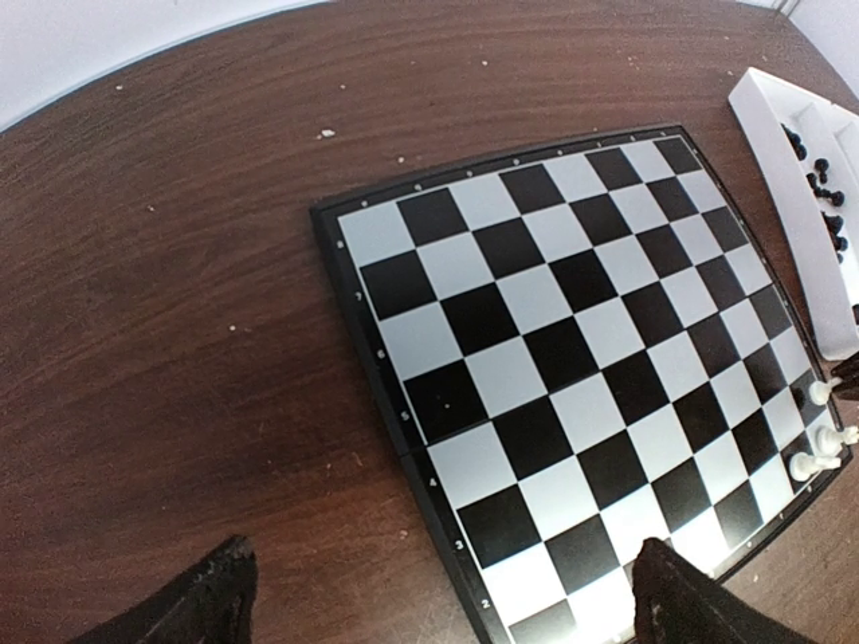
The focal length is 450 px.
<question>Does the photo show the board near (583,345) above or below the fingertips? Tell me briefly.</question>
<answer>The board near (583,345) appears above the fingertips in the photo.</answer>
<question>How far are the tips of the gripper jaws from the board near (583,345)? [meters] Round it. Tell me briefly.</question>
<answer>0.16 meters.</answer>
